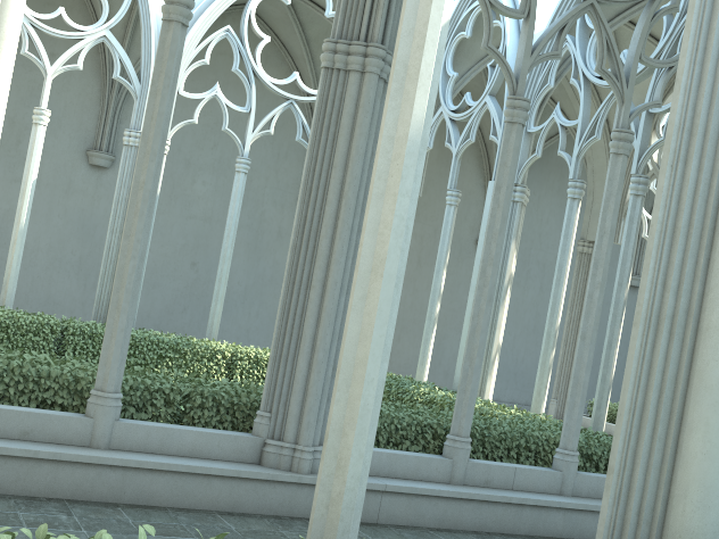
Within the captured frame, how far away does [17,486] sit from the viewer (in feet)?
24.6

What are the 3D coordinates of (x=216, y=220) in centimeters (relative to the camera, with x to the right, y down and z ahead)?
(-301, -104, 2147)

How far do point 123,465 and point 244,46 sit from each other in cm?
1084

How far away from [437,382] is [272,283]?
4774 millimetres

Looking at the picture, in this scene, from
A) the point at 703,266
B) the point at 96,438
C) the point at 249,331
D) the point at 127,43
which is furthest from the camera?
the point at 249,331

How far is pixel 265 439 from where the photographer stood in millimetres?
8607

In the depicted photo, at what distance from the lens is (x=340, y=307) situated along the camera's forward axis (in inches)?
343

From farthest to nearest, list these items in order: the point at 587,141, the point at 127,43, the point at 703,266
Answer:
the point at 127,43
the point at 587,141
the point at 703,266

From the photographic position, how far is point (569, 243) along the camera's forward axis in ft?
44.0

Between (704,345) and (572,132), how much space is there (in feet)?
55.7

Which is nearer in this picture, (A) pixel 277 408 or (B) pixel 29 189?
(A) pixel 277 408

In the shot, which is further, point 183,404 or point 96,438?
point 183,404

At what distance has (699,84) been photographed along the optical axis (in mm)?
4565

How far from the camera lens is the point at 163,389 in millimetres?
8677

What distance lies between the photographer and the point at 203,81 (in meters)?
21.3

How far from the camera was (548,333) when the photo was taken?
43.9 ft

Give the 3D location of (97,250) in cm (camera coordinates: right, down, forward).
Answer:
(-527, -37, 2047)

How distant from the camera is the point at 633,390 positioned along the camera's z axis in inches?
177

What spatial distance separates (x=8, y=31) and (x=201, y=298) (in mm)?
18230

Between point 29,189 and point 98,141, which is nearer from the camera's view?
point 29,189

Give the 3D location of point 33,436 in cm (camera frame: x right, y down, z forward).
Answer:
(-251, 129, 783)

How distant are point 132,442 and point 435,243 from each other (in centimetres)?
1606

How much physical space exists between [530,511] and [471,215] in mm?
15096
